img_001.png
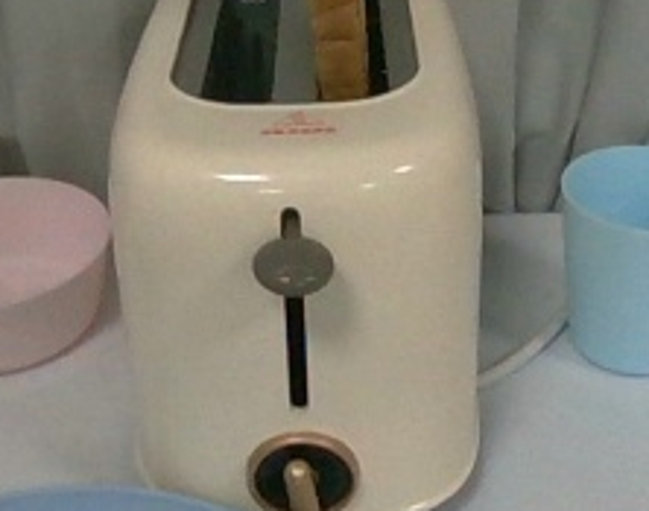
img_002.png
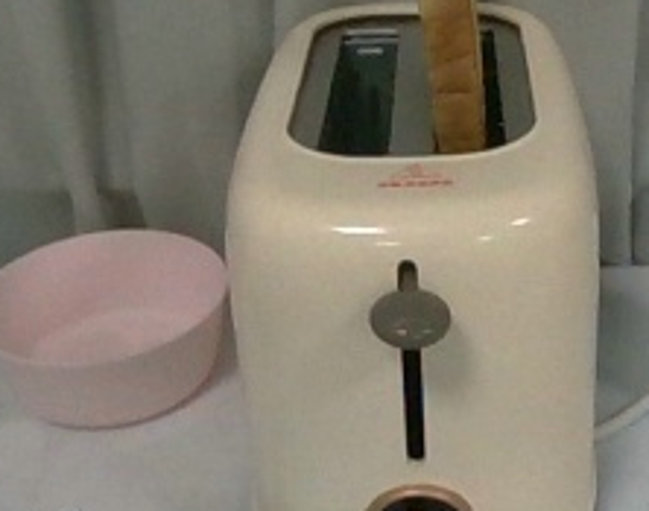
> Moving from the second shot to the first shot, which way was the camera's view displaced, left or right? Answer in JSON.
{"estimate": "right"}
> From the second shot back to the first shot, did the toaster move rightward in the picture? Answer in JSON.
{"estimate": "no"}
